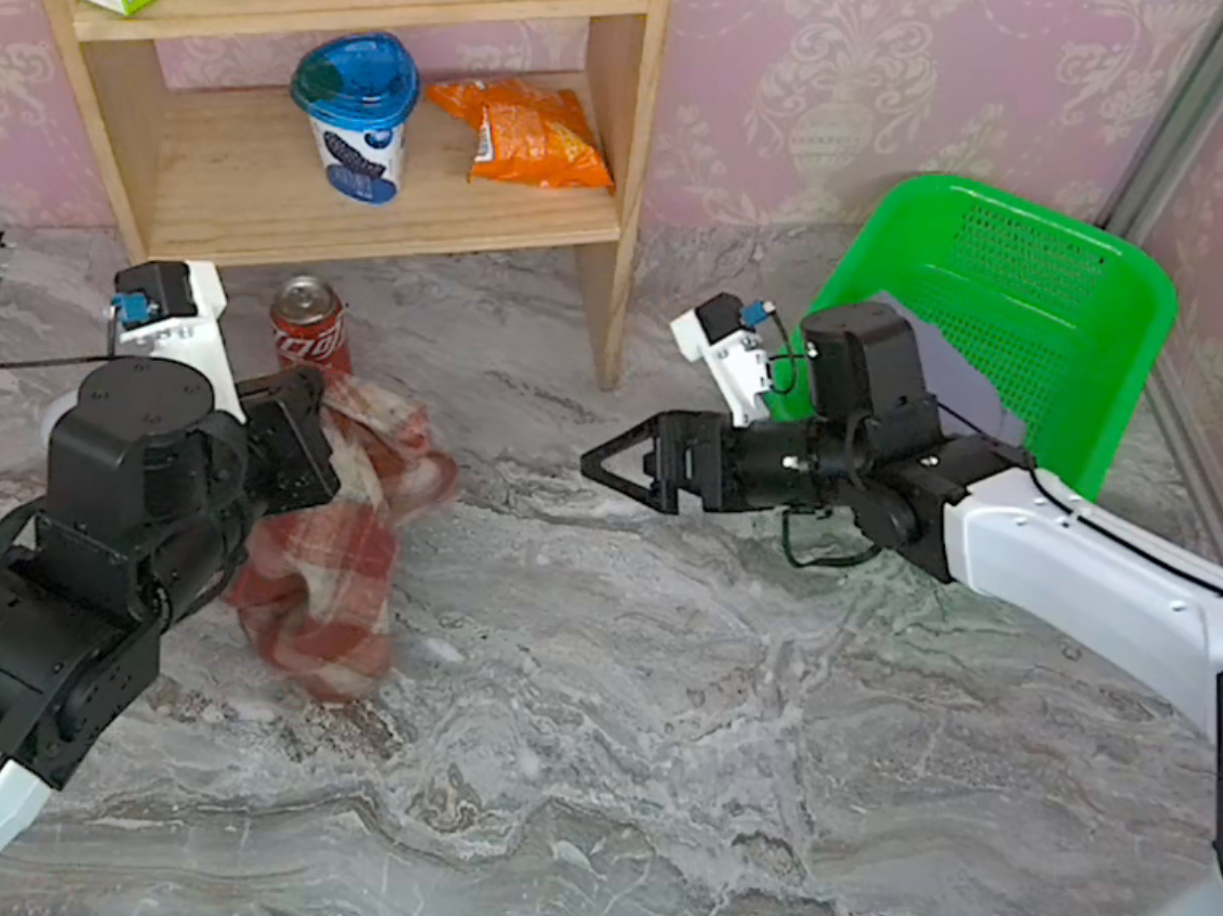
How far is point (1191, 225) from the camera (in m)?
1.15
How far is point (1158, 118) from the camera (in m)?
1.14
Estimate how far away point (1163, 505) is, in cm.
102.8
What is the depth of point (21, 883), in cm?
83.6
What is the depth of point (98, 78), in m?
0.79
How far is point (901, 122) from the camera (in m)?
1.16
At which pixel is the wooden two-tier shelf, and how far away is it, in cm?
(203, 182), 97.3 cm
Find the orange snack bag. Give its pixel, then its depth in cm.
(535, 131), 92.3 cm
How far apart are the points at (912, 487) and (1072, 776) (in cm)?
38.4
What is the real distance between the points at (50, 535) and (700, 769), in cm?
56.1
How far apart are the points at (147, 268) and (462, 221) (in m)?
0.39
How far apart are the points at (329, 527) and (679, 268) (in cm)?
58.4
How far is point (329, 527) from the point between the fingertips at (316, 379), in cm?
10.1
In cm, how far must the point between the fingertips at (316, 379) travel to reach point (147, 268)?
14.8
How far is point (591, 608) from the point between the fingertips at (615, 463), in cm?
17.2
